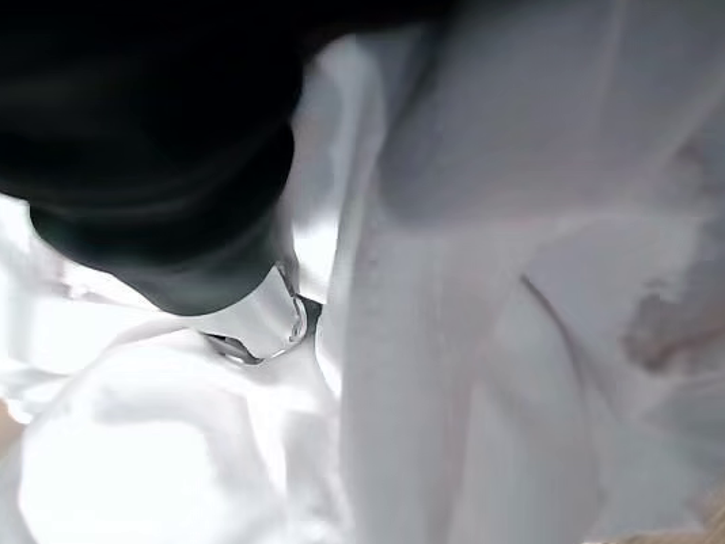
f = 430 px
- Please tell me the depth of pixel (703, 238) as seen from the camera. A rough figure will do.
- 0.11 m from the camera.
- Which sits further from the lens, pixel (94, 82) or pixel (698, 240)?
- Farther: pixel (698, 240)
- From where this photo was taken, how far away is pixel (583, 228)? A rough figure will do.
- About 0.10 m.
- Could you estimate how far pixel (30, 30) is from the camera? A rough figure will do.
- Roughly 0.06 m.
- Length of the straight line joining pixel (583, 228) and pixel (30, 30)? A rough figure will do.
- Somewhere around 0.11 m.
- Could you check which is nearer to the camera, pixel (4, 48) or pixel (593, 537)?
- That would be pixel (4, 48).
